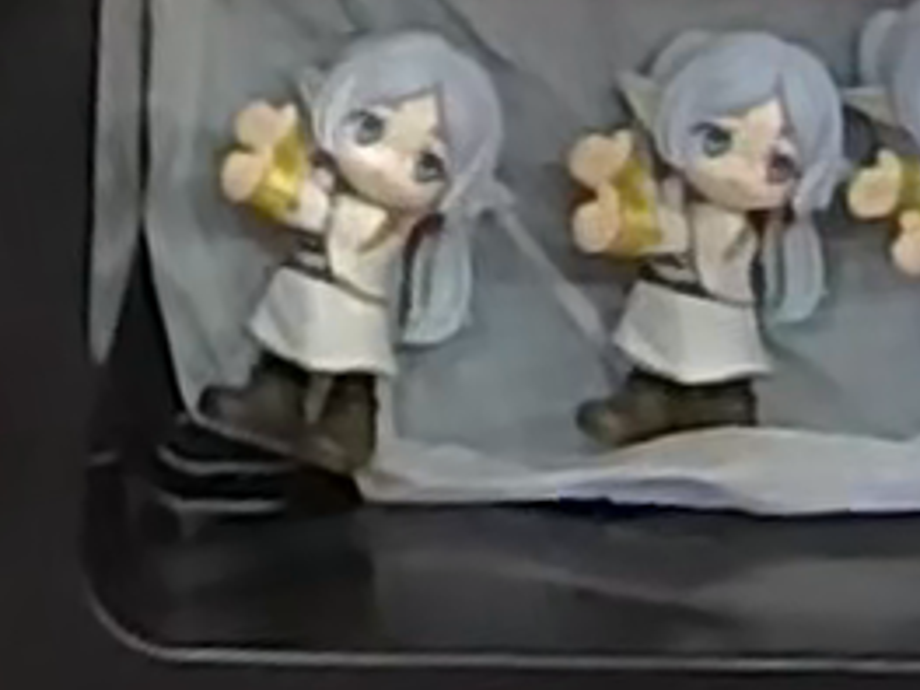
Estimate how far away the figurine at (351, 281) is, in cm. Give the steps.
Endpoints: (391, 33), (297, 463)
Actual size ≈ 6.4 cm
Apparent size = √((391 - 297)² + (463 - 33)²) = 440 px
Focal length ≈ 2410 px
Depth = focal length × actual size / apparent size = 2410 × 6.4 / 440 = 35.1 cm
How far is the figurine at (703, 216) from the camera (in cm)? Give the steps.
Endpoints: (698, 34), (698, 433)
Actual size ≈ 5.8 cm
Apparent size = 433 - 34 = 399 px
Depth = focal length × actual size / apparent size = 2410 × 5.8 / 399 = 35.0 cm
